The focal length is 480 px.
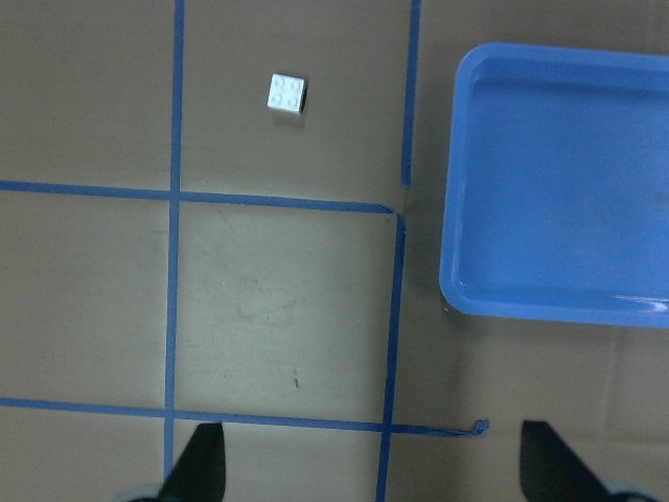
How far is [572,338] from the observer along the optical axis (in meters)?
0.522

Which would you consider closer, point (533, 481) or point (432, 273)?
point (533, 481)

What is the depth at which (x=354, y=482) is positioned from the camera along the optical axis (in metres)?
0.543

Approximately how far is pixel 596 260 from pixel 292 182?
33.1 centimetres

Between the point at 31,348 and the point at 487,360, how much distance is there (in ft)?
1.626

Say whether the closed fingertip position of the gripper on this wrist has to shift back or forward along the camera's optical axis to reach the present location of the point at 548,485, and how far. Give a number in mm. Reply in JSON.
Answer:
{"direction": "back", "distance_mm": 34}

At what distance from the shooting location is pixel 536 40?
19.07 inches

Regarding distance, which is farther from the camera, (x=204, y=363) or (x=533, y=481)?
(x=204, y=363)

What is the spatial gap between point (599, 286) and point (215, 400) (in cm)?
43.2

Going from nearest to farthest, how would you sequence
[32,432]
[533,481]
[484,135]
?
[533,481] → [484,135] → [32,432]

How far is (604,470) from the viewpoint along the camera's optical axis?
541 mm

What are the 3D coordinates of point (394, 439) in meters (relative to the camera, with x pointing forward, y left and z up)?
(0.537, -0.062, -0.210)

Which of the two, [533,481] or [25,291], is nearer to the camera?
[533,481]

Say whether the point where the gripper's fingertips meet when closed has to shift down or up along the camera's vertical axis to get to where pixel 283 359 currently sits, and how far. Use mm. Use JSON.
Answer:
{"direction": "down", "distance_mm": 60}

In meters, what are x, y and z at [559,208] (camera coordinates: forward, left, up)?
(0.503, -0.230, 0.043)

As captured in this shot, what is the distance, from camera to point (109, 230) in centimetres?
50.8

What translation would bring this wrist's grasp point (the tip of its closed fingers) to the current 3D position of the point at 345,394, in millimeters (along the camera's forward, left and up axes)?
(370, 5, -100)

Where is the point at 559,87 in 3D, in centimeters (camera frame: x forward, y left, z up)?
(48.8, -22.3, 16.5)

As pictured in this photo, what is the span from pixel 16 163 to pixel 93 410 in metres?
0.276

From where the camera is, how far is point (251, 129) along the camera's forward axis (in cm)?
49.6

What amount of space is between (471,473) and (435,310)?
0.632 ft

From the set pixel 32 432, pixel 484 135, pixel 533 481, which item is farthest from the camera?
pixel 32 432

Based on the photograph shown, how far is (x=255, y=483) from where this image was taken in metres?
0.543

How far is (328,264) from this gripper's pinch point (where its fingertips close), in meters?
0.356

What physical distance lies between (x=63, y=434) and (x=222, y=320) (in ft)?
0.733

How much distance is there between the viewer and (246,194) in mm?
504

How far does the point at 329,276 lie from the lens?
0.514 metres
